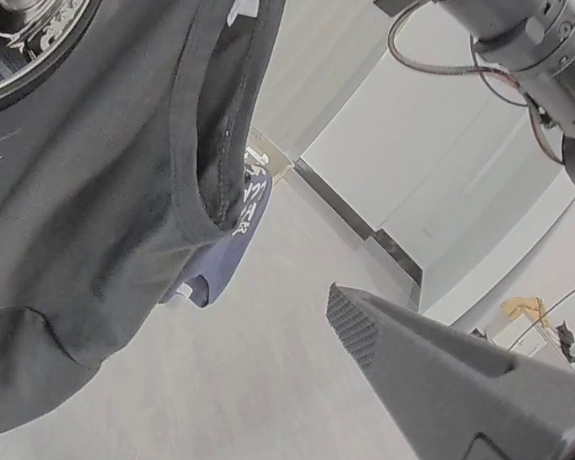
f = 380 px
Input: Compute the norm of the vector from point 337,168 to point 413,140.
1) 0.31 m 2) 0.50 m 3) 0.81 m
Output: 2
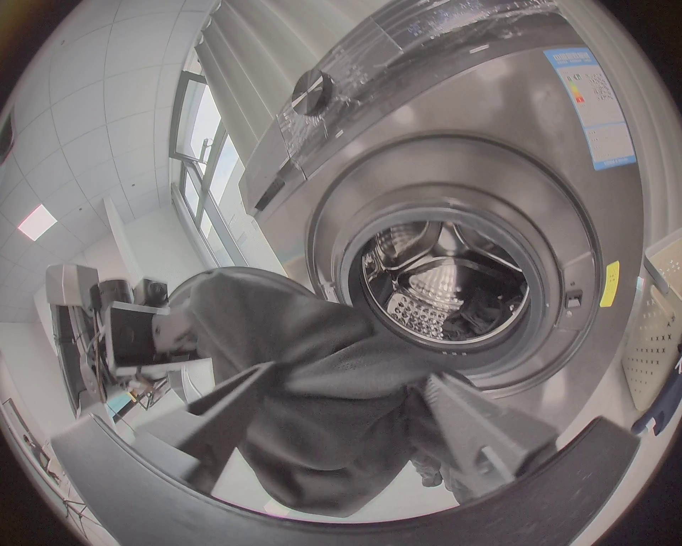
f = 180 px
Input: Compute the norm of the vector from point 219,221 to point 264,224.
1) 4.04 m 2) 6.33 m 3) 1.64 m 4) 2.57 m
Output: 4
